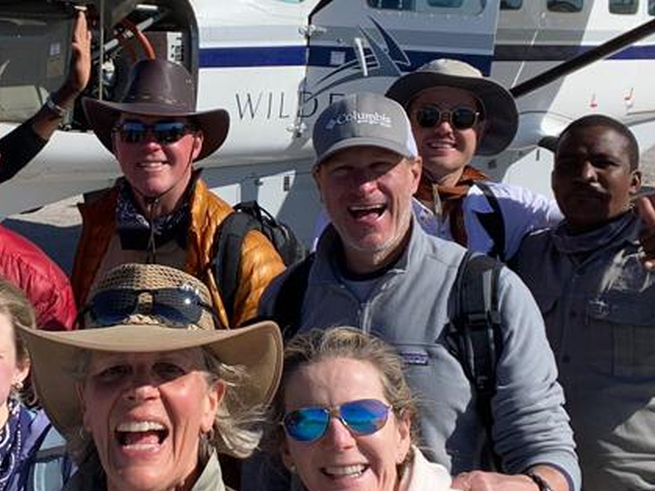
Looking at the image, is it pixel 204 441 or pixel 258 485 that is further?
pixel 258 485

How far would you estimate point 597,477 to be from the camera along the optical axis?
324cm

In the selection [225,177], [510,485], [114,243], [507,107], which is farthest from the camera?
[225,177]

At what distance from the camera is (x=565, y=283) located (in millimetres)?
3369

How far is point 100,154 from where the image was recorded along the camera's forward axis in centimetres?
656

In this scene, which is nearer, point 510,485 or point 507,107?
point 510,485

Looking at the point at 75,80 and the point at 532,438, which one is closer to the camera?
the point at 532,438

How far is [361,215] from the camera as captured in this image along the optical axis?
2.60 m

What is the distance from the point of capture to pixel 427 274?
259cm

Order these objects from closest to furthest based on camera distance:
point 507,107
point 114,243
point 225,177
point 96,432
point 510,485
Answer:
point 96,432, point 510,485, point 114,243, point 507,107, point 225,177

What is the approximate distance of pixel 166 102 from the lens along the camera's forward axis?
3.23 metres

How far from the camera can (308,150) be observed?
747 centimetres

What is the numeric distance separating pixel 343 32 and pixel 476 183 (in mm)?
3718

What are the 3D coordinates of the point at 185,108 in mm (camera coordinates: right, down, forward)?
(-471, -452, 3233)

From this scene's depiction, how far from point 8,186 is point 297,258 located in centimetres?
359

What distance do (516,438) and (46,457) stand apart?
1146mm

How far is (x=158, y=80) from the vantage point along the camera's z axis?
329 centimetres

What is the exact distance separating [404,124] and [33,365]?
3.97 ft

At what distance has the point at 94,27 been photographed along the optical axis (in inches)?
259

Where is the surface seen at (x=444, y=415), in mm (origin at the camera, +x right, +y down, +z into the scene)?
(279, 418, 2514)

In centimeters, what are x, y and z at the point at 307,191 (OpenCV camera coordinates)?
(-17, -41, 753)

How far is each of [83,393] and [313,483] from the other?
48 cm

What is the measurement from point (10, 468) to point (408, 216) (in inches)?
47.4
